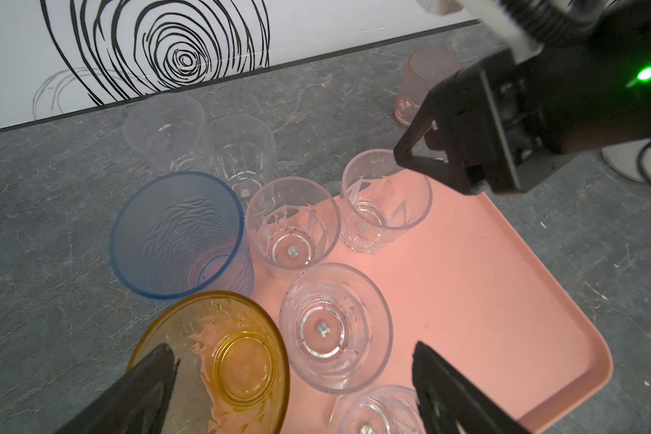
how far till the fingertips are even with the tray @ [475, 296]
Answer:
Approx. 15.1 centimetres.
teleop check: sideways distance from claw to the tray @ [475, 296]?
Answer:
Just about 20.5 centimetres to the right.
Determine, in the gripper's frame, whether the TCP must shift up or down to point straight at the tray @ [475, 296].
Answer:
It's down in the gripper's frame.
